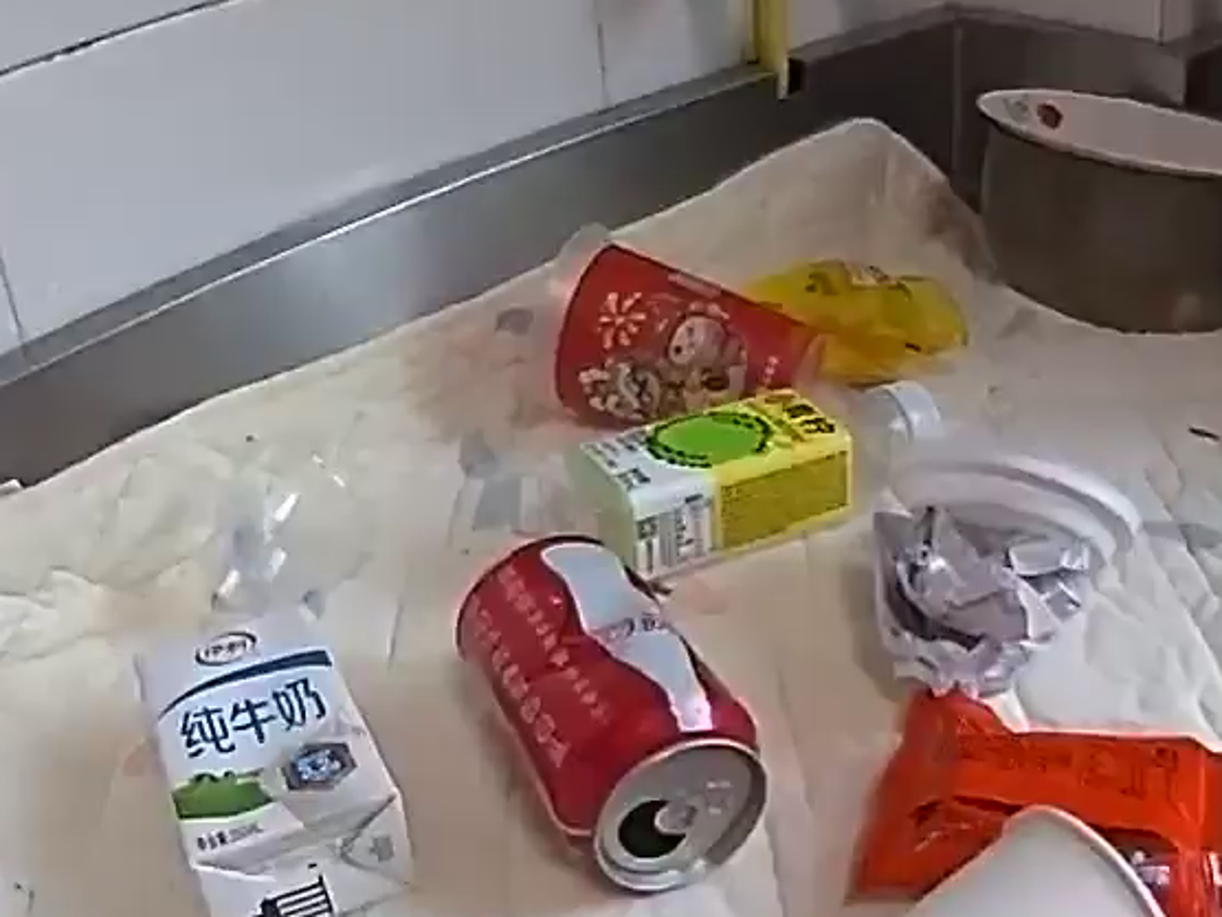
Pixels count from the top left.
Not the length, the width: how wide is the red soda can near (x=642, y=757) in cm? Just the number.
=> 5.8
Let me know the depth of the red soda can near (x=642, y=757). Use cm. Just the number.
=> 36.5
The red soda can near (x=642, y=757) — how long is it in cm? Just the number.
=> 11.7
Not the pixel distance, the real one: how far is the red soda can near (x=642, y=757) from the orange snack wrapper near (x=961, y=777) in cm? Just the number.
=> 9.3
